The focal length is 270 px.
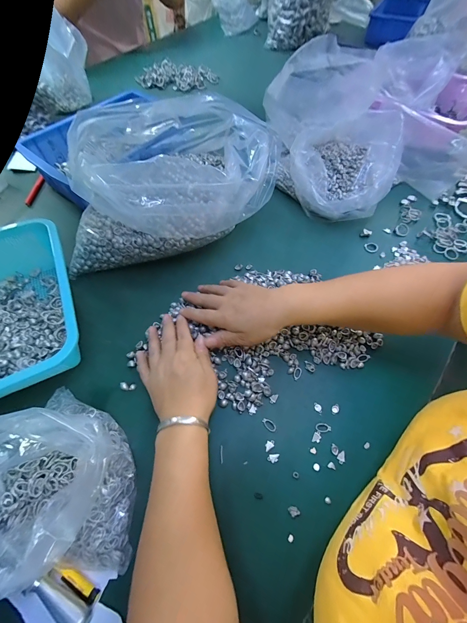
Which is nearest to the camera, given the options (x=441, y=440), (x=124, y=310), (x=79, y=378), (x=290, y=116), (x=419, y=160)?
(x=441, y=440)

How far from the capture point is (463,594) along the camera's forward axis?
0.459 ft

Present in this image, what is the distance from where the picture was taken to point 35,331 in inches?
15.21

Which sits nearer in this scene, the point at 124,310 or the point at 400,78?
the point at 124,310

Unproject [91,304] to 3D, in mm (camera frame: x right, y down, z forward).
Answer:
(-223, -11, 422)

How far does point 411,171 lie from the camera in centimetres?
53.5

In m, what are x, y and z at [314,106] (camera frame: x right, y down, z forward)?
(0.175, -0.447, 0.583)

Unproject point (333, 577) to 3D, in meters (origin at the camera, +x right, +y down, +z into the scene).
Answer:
(0.069, 0.183, 0.184)

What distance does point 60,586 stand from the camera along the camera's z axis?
0.251 meters

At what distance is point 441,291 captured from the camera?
27.3cm

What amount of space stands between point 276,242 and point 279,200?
0.105m

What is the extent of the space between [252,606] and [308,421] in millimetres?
177

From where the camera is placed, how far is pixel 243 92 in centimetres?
111.0

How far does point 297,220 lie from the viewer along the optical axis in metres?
0.507

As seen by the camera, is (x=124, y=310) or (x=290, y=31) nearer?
(x=124, y=310)

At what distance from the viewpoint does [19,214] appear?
54.1cm

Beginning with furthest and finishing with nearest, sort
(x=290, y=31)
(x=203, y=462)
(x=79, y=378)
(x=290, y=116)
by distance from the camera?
1. (x=290, y=31)
2. (x=290, y=116)
3. (x=79, y=378)
4. (x=203, y=462)

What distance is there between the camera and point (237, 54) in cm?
101.1

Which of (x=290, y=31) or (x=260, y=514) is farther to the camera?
(x=290, y=31)

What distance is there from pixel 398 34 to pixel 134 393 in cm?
123.3

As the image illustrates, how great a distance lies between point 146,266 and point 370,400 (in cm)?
39.2

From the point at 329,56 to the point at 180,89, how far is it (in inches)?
18.09

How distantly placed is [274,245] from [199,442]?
35.4 centimetres
